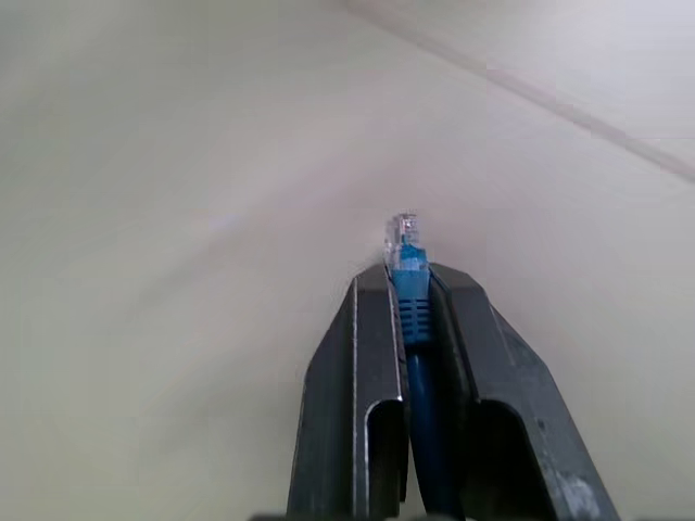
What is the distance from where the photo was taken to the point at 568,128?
11.7 centimetres

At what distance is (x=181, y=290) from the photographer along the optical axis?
0.360ft

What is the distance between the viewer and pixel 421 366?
0.242ft

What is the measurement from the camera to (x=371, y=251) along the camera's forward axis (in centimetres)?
10.6

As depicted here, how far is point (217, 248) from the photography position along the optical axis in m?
0.114

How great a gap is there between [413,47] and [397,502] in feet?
0.423

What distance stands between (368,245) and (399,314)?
1.38 inches

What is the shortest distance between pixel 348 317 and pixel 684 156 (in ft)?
0.337

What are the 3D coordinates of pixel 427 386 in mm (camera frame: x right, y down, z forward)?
(14, 21, 72)

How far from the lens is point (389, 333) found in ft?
0.221

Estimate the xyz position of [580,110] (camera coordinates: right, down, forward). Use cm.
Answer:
(6.7, -4.2, 11.9)

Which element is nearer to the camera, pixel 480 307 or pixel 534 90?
pixel 480 307

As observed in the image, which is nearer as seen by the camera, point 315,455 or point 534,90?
point 315,455

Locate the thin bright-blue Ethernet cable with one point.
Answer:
(412, 315)

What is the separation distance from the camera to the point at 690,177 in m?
0.108

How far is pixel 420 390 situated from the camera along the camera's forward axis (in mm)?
72

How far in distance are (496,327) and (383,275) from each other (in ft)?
0.087
